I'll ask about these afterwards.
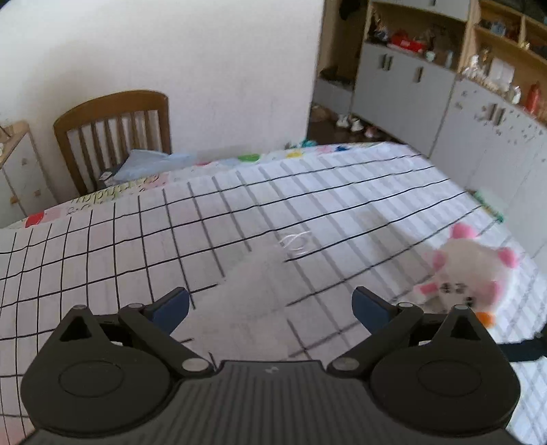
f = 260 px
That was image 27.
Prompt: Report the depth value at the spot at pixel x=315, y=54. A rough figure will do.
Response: 1013 mm

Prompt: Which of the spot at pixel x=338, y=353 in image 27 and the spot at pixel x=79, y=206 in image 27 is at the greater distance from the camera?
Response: the spot at pixel x=79, y=206 in image 27

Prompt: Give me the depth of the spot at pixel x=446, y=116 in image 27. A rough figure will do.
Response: 1507 mm

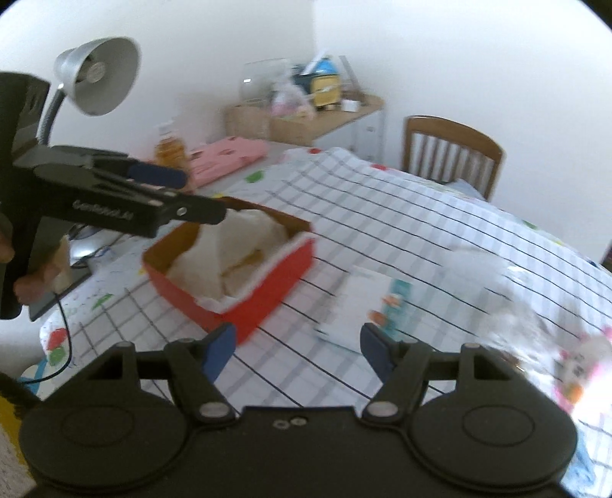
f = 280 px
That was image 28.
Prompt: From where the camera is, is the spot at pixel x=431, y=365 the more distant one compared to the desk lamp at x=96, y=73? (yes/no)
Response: no

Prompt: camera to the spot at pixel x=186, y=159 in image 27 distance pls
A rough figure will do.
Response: 859 mm

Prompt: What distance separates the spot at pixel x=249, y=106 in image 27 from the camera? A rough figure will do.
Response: 1057 mm

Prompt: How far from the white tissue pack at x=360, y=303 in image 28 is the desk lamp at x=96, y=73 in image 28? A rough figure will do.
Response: 535 mm

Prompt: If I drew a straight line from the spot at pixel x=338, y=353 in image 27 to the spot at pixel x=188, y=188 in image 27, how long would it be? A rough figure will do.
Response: 286 mm

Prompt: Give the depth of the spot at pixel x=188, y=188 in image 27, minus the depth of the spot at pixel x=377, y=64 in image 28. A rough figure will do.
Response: -661 mm

